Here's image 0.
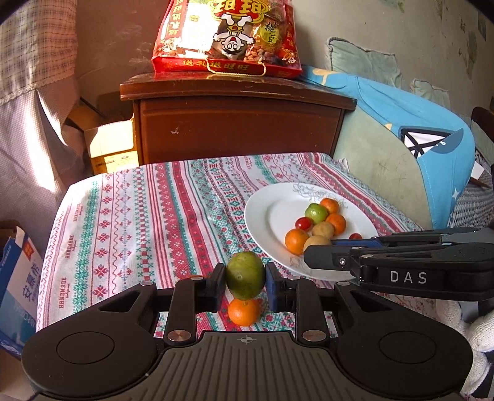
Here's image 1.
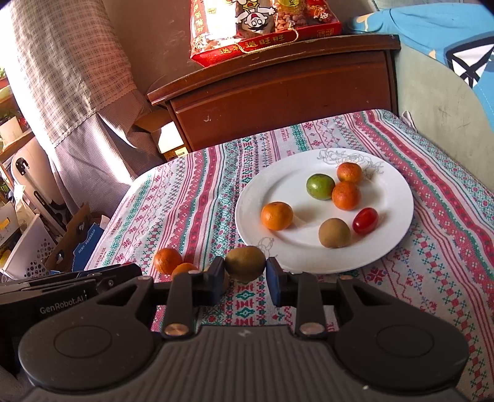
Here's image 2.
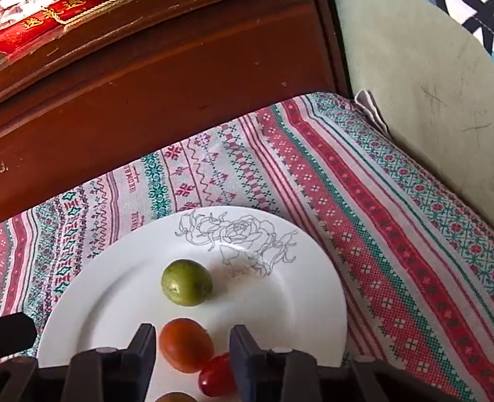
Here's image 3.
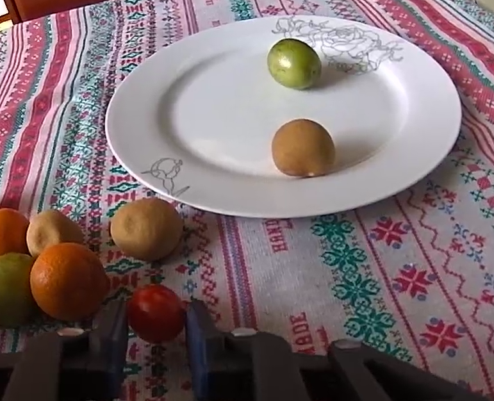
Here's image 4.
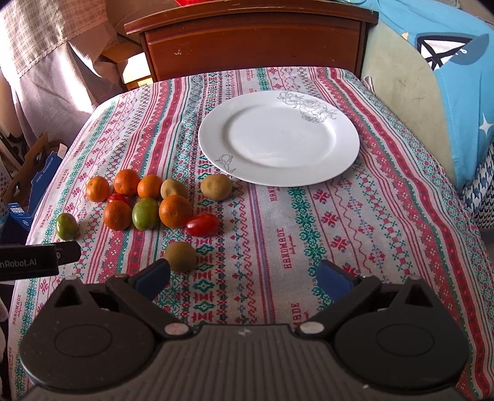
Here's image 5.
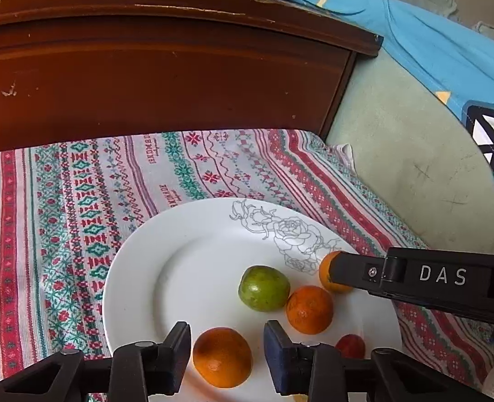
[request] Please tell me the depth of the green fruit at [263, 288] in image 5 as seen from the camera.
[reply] Maybe 20.5 cm.
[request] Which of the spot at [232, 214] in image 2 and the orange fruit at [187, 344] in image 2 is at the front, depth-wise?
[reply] The orange fruit at [187, 344] in image 2 is closer to the camera.
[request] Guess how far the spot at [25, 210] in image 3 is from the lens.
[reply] Around 24.1 cm.
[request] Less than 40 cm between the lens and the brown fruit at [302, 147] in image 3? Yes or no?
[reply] yes
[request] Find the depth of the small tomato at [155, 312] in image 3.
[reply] Close to 13.5 cm.
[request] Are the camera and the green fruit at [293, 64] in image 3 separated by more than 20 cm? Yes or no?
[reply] yes
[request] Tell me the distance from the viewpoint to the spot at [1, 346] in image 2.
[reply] Roughly 12.7 cm from the viewpoint.
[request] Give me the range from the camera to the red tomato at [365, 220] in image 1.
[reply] 19.4 cm from the camera.
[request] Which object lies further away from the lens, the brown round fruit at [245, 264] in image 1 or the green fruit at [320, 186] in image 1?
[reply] The more distant is the green fruit.
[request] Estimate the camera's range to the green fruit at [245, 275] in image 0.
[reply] 13.5 cm from the camera.
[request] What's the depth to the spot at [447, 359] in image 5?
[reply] Close to 21.7 cm.
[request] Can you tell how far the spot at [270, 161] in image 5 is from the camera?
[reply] Somewhere near 37.9 cm.
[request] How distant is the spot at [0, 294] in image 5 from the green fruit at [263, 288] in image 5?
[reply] ~17.5 cm
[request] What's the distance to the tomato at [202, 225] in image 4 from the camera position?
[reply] It's 19.9 cm away.
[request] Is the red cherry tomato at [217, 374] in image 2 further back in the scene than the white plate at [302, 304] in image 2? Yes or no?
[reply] no
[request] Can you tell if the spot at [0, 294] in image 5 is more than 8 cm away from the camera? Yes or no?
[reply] yes
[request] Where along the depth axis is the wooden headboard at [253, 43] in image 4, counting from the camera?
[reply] Depth: 36.4 cm.
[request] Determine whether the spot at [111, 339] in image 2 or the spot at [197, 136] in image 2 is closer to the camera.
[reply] the spot at [111, 339] in image 2
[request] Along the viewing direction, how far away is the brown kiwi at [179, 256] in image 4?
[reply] The depth is 17.7 cm.
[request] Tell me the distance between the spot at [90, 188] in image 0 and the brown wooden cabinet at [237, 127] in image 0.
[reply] approx 29.7 cm
